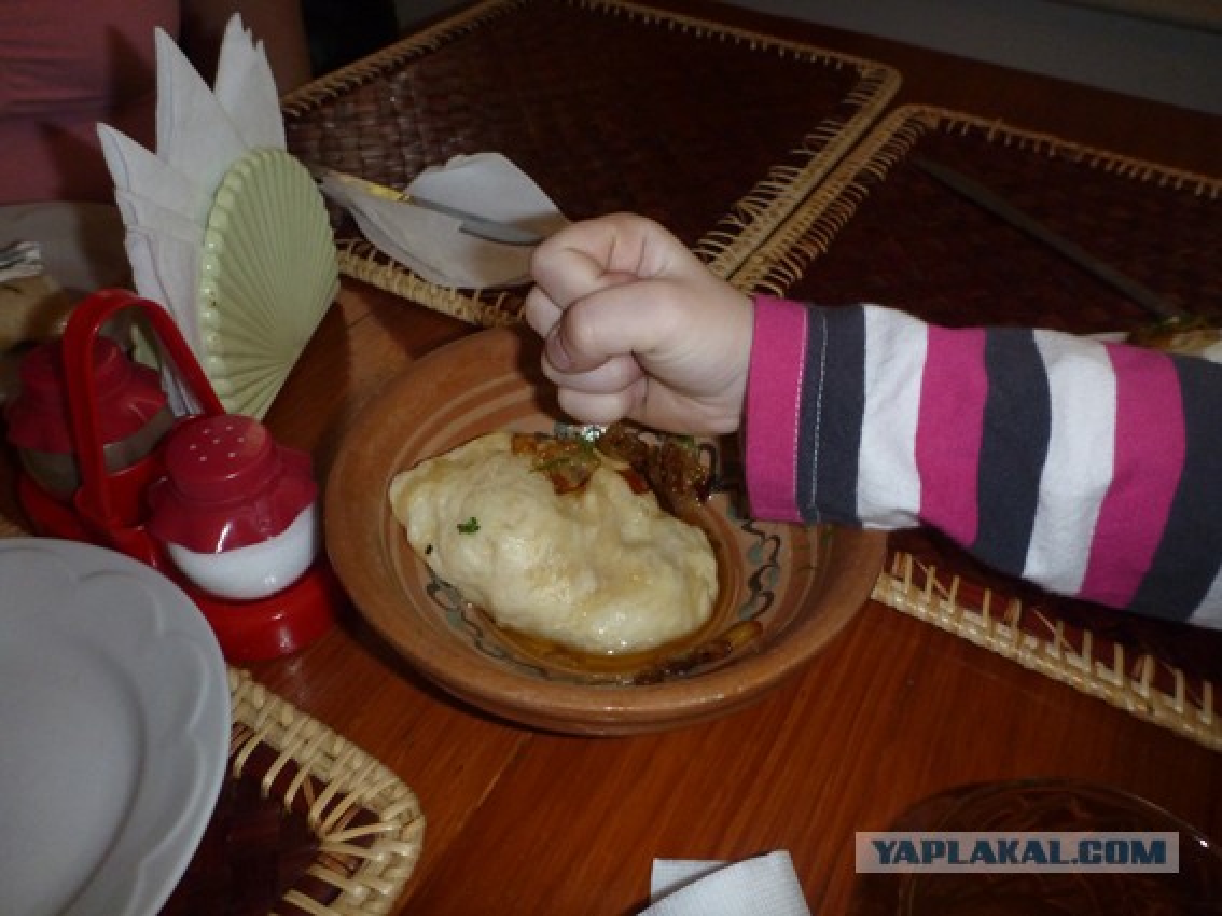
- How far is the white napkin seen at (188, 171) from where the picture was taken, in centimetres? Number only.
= 43.8
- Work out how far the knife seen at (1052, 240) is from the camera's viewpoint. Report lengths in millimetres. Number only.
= 584
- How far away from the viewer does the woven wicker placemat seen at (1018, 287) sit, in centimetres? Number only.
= 56.0
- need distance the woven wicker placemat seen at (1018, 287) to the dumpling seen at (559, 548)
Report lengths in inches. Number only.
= 10.8
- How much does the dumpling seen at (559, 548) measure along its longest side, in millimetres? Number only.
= 113
